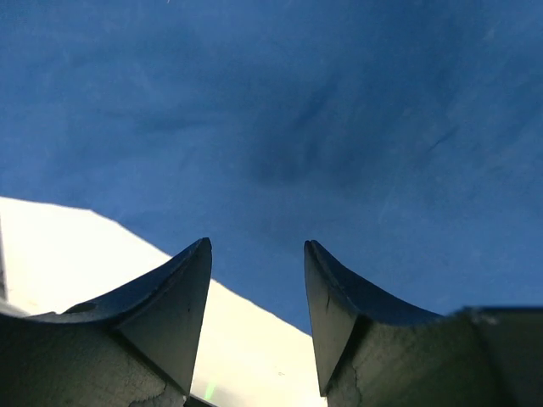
<question>How far does the camera sit from the cloth at [297, 110] in cm?</question>
<answer>15.8 cm</answer>
<question>What is the depth value of the spot at [148, 96] in cm?</question>
<answer>17.5 cm</answer>
<question>Where along the depth axis is the spot at [92, 393], counting from the camera in cm?</question>
<answer>5.7 cm</answer>
<question>Find which of the spot at [327, 118] and the spot at [90, 287] lies farther from the camera.</question>
<answer>the spot at [90, 287]</answer>
<question>So how far away from us is the spot at [176, 40] in this picture in cm?</question>
<answer>15.3 cm</answer>
<question>distance from camera to the spot at [525, 178] in cm?</question>
<answer>14.9 cm</answer>
<question>I'd like the distance from the camera to the spot at [418, 204]. In cm, please.</question>
<answer>17.0 cm</answer>
